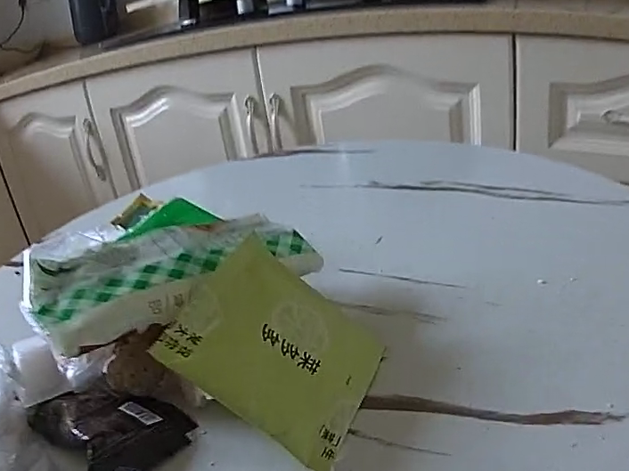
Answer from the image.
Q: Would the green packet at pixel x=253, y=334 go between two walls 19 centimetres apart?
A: Yes
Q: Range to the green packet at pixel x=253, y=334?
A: About 0.221 metres
